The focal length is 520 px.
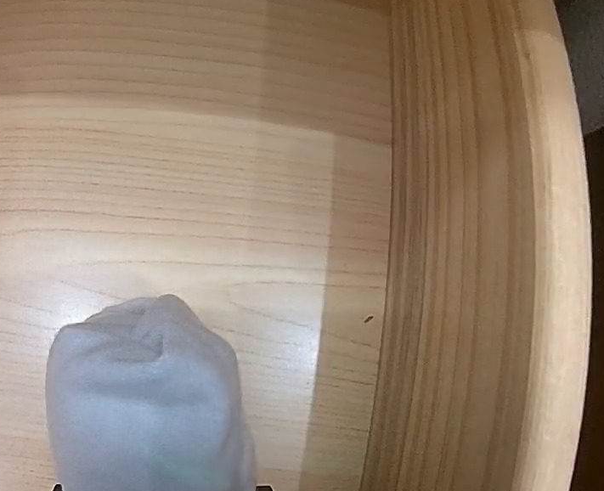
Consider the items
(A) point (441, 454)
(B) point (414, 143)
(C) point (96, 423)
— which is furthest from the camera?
(B) point (414, 143)

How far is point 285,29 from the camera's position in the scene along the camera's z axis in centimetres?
17.8

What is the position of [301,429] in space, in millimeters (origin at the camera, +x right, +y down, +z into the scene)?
(1, 57, 156)

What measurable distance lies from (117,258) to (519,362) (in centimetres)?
11.2

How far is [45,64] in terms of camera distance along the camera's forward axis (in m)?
0.15

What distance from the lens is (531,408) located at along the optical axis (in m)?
0.09

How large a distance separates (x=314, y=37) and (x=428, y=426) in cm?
13.4

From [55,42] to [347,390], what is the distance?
149mm

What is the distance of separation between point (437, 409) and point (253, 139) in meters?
0.10

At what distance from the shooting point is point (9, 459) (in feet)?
0.42

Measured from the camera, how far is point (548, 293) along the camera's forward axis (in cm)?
9.4

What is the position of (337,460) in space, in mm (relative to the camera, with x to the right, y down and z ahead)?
(14, 68, 159)

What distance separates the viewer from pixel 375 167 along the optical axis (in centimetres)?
17.9

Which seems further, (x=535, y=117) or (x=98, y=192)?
(x=98, y=192)

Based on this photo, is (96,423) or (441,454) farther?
(441,454)

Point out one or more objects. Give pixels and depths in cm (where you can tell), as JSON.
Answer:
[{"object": "rolled white underwear", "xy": [156, 471], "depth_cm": 8.1}, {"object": "wooden drawer", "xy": [451, 215]}]

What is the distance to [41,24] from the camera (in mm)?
153

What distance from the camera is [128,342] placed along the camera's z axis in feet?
0.29
